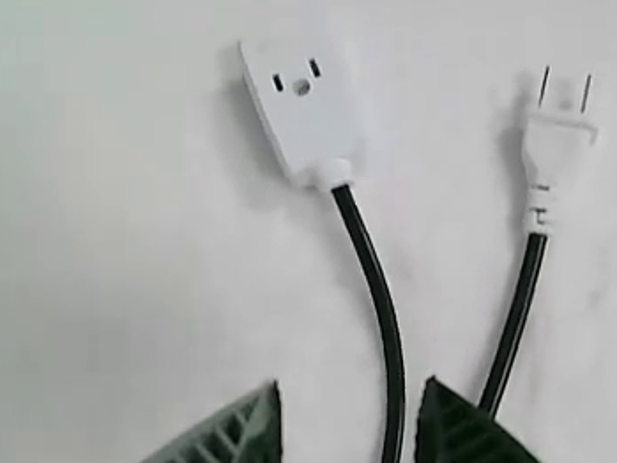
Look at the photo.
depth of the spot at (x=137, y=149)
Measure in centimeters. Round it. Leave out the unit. 23
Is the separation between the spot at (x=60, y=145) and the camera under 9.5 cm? no
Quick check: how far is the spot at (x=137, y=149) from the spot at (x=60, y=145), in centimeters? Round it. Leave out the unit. 2
